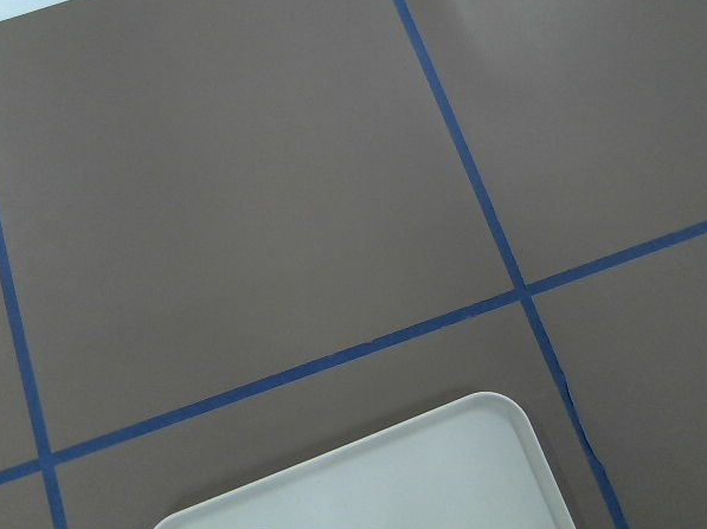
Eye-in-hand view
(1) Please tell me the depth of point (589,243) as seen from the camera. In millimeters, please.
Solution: 466 millimeters, roughly.
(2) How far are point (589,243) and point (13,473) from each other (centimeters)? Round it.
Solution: It comes to 50 centimeters.
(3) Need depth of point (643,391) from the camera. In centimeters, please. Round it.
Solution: That's 44 centimeters.
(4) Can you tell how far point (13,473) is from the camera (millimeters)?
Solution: 426 millimeters from the camera.
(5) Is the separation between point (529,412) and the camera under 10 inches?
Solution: Nope.
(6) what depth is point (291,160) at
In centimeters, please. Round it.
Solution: Approximately 48 centimeters.
